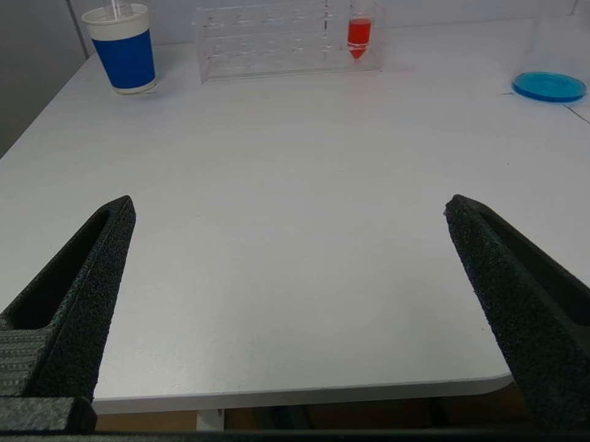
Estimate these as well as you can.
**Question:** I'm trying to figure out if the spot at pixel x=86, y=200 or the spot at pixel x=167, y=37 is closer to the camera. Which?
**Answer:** The spot at pixel x=86, y=200.

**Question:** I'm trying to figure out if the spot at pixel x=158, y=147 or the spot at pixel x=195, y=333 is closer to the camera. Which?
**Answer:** The spot at pixel x=195, y=333.

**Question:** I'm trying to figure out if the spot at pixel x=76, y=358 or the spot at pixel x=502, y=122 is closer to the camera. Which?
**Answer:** The spot at pixel x=76, y=358.

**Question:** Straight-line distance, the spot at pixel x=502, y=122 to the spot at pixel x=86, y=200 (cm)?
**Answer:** 41.7 cm.

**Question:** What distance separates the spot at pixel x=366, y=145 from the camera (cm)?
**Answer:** 39.7 cm.

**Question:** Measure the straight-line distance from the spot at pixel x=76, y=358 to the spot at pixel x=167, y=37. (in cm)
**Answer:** 69.4 cm.

